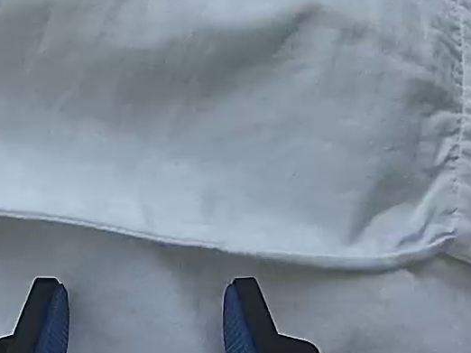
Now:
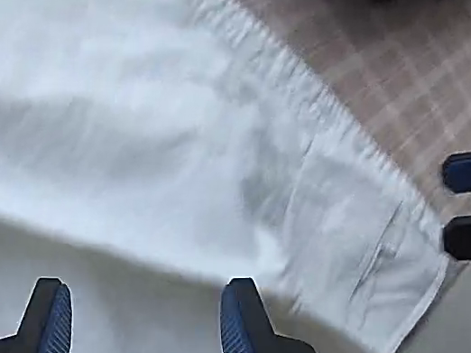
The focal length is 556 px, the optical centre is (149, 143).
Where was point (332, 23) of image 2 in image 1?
out of view
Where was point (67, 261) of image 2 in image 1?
[133, 268]
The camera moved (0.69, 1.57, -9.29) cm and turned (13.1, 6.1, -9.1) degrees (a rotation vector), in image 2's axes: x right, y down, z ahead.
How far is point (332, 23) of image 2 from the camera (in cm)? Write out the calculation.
Match in image 1: out of view, so can't triangulate
Estimated depth ≈ 34.7 cm
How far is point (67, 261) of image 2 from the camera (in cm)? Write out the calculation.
Match in image 1: (133, 268)
Lens distortion: small
Without the rotation = (133, 268) rotated by (-13.1, -6.1, 9.1) degrees = (37, 404)
Disparity in y = 404 − 261 = 143 px
Pixels from centre = 404 − 143 = 261 px
Depth = (focal length × move down − pixels from centre × move ahead) ÷ disparity = (556 × 1.57 − 261 × (-9.29)) ÷ 143 = (872.92 − (-2424.69)) ÷ 143 = 3297.61 ÷ 143 = 23.1 cm
